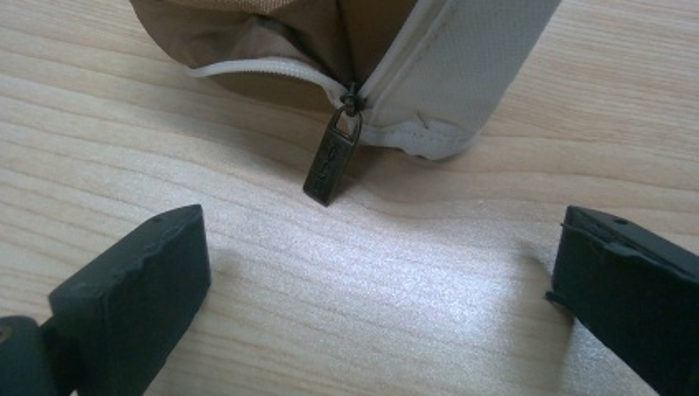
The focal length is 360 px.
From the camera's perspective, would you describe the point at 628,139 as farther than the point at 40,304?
Yes

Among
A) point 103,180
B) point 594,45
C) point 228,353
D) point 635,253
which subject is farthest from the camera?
point 594,45

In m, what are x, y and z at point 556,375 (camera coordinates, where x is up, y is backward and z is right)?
(-0.045, -0.090, 0.053)

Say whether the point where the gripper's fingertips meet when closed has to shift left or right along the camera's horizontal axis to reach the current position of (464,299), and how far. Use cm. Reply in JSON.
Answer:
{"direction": "right", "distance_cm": 2.3}

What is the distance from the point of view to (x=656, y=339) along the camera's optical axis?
6.2 cm

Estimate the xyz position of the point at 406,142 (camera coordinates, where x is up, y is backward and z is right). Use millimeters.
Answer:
(16, -106, 17)

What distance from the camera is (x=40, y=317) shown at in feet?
0.32

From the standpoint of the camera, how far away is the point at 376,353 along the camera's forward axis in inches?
3.63

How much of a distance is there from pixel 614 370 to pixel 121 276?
0.11m

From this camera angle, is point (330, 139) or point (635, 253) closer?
point (635, 253)

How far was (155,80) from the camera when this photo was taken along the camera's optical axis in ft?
0.43

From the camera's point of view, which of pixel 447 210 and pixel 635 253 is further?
pixel 447 210

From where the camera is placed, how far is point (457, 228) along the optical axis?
106mm

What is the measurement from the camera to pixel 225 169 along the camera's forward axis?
0.377ft

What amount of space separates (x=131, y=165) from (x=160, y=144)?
11mm

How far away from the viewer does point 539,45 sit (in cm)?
13.7

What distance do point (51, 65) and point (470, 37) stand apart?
0.500 feet

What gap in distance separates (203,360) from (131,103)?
93mm

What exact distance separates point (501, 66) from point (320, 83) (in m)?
0.04

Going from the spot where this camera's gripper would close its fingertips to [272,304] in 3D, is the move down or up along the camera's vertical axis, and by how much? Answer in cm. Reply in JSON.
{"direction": "down", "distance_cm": 2.2}

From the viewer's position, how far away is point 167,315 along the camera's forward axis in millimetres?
69

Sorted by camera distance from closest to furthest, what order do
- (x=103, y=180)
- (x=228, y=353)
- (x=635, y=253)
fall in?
1. (x=635, y=253)
2. (x=228, y=353)
3. (x=103, y=180)

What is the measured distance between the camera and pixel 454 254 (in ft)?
0.34

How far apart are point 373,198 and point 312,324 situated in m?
0.04

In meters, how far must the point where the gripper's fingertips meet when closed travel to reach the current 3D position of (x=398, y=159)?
0.02

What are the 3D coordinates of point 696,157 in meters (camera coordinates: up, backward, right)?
(0.013, -0.116, 0.113)

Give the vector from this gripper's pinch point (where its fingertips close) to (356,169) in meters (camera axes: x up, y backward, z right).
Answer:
(0.016, -0.001, -0.006)
